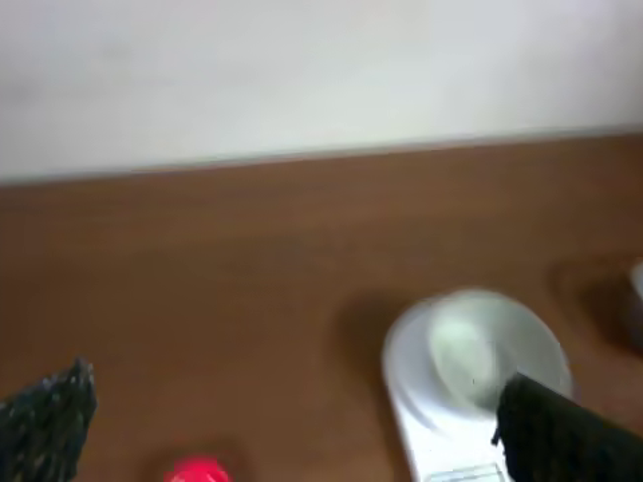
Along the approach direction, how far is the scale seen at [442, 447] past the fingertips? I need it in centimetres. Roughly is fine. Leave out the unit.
20
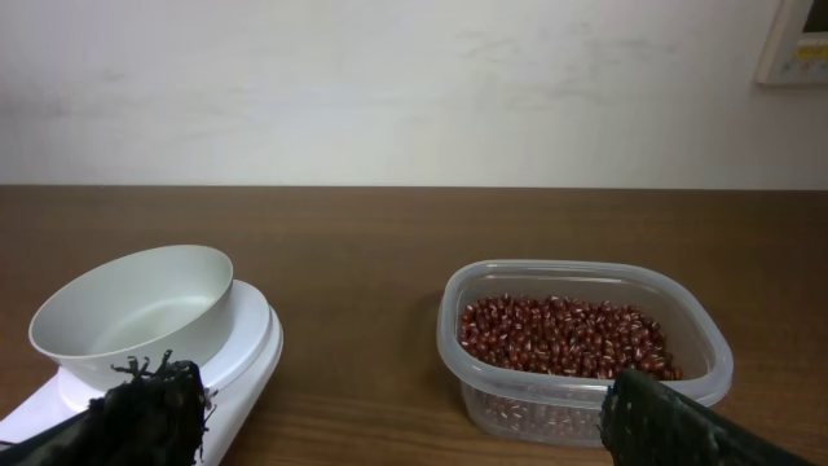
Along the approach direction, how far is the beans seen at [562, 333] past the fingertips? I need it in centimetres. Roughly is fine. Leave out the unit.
15
